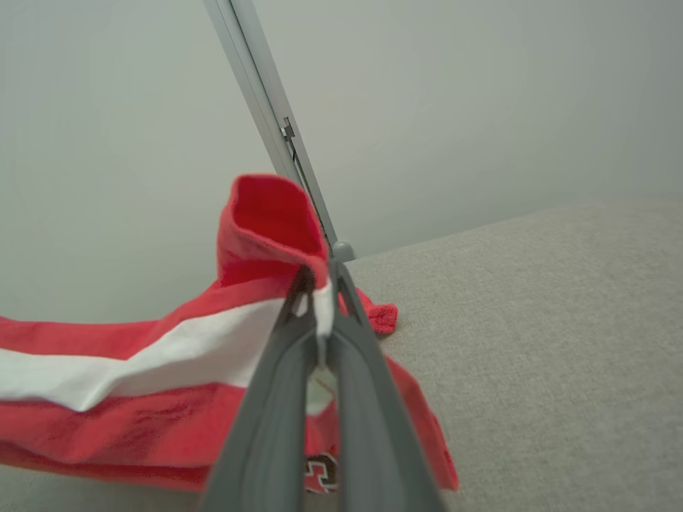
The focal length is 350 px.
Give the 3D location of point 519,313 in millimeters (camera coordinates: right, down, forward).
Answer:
(132, 42, 264)

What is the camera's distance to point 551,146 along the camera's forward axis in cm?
58.8

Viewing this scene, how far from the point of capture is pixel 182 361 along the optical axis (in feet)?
0.425

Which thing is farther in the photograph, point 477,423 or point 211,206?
point 211,206

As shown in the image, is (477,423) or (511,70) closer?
(477,423)

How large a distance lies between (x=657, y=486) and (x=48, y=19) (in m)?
0.865

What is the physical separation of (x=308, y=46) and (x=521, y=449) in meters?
0.563

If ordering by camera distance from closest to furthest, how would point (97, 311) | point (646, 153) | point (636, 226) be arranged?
point (636, 226), point (646, 153), point (97, 311)

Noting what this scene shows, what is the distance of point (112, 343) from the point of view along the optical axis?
14.7 cm

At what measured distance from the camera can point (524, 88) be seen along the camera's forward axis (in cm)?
54.4

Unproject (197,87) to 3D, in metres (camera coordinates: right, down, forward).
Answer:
(-0.240, -0.282, 0.562)

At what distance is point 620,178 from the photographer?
0.607 m

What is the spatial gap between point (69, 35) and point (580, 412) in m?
0.800

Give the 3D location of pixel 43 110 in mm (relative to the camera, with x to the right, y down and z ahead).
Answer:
(-538, -263, 584)

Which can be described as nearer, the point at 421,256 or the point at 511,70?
the point at 421,256

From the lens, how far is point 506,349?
0.242 metres

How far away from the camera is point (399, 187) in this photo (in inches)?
25.12

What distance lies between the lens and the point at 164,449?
0.133 meters

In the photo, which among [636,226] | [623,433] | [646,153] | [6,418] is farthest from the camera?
[646,153]

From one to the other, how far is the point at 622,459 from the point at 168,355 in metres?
0.218

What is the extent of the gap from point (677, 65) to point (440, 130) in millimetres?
358

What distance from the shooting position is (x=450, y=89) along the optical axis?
1.802 feet

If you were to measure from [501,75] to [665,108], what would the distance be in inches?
10.67
